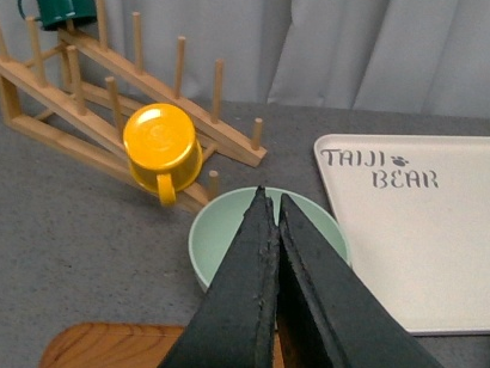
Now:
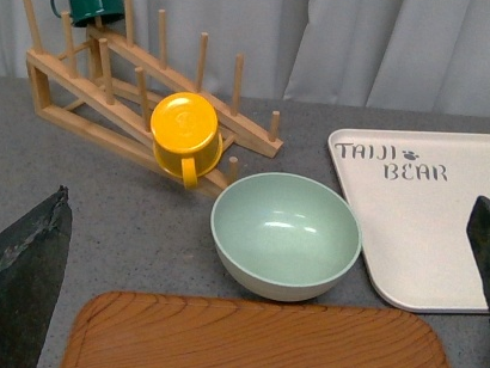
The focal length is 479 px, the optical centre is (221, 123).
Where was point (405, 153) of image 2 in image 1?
[394, 159]
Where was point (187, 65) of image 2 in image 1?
[165, 68]
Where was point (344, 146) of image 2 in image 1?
[331, 152]
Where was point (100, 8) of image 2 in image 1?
[71, 11]
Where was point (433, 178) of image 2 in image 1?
[423, 185]
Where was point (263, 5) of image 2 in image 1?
[244, 5]
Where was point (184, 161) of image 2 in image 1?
[160, 178]
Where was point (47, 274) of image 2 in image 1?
on the gripper
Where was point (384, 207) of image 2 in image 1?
[373, 218]
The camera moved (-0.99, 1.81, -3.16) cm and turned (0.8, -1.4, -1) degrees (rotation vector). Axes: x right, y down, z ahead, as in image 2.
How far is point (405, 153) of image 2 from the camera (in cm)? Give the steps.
Same point in image 1: (394, 159)
Lens distortion: small
With the camera's turn undone = (394, 159) rotated by (-0.8, 1.4, 1) degrees = (407, 169)
Disparity in y = 169 - 153 = 16 px
Pixels from centre = 169 - 123 = 46 px
Depth = (focal length × move down - pixels from centre × move ahead) / disparity = (479 × 1.81 - 46 × (-3.16)) / 16 = (866.99 - (-145.36)) / 16 = 1012.35 / 16 = 63.3 cm
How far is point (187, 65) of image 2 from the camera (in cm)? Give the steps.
Same point in image 1: (165, 68)
Lens distortion: small
With the camera's turn undone = (165, 68) rotated by (-0.8, 1.4, 1) degrees = (178, 74)
Disparity in x = 178 - 187 = -9 px, too small to triangulate
Depth ≈ 70.2 cm
